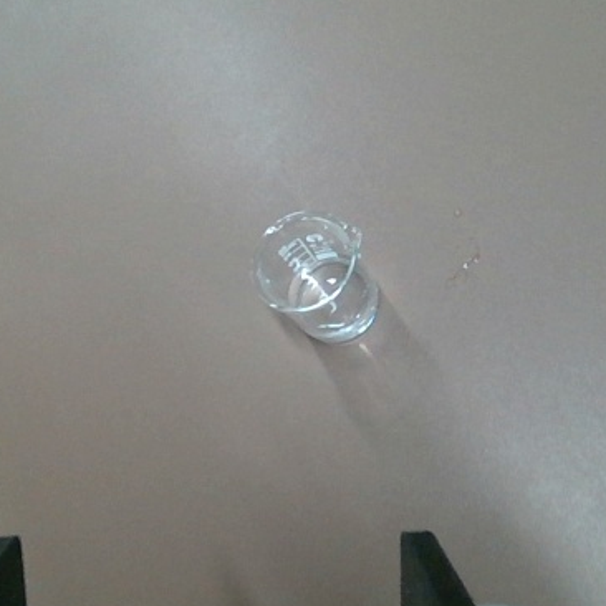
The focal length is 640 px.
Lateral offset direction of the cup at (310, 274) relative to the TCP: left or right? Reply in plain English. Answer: The side of the gripper that the cup at (310, 274) is on is the right.
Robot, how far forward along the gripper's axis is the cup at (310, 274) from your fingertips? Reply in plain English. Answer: Only counting the approach direction, the cup at (310, 274) is forward of the fingertip plane by 178 mm.
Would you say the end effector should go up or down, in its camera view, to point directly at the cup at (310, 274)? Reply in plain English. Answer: Per the wrist feed, pointing the jaws at the cup at (310, 274) needs a move up.
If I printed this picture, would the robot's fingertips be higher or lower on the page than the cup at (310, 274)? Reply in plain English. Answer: In the picture, the robot's fingertips appear lower than the cup at (310, 274).
